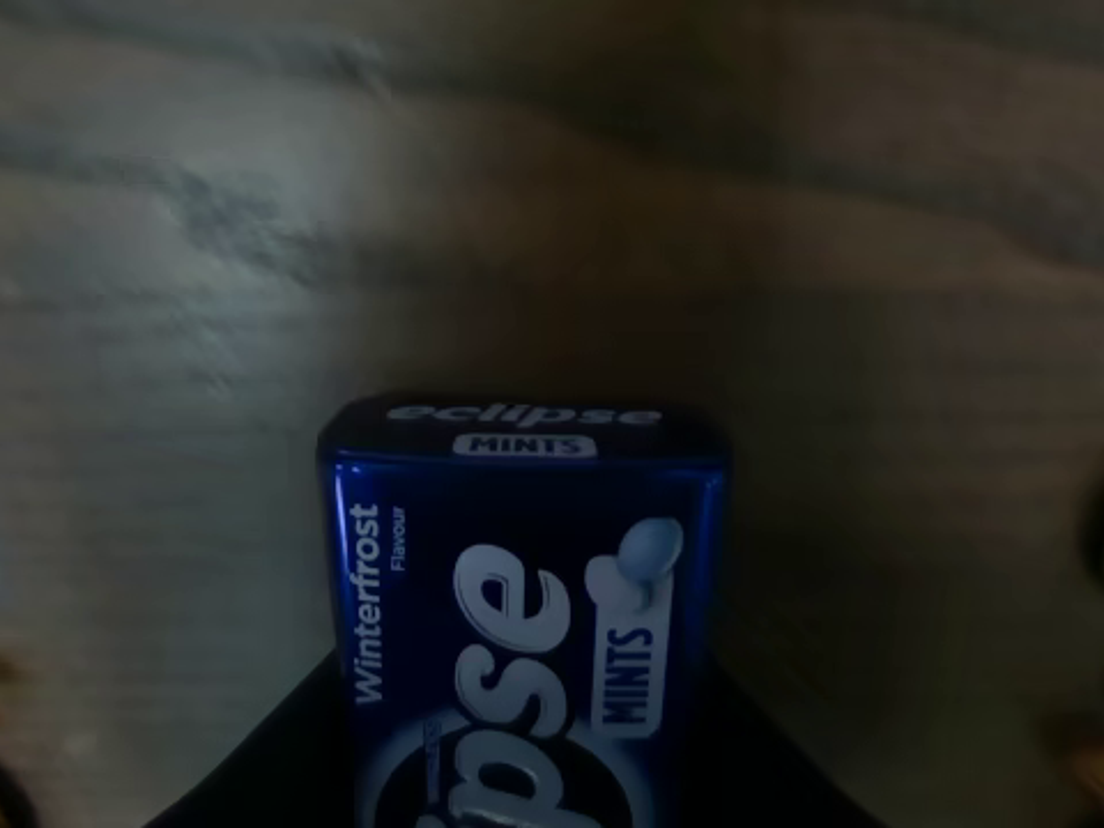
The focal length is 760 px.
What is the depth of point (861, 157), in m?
0.083
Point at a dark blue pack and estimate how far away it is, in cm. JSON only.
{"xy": [525, 514], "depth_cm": 6.6}
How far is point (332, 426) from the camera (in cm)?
7.2
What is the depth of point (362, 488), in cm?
6.6
